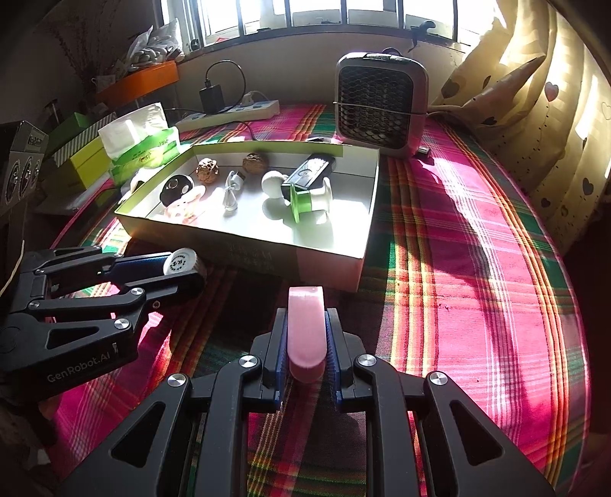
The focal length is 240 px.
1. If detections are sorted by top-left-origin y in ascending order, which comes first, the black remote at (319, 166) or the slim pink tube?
The black remote
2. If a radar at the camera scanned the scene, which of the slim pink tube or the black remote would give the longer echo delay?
The black remote
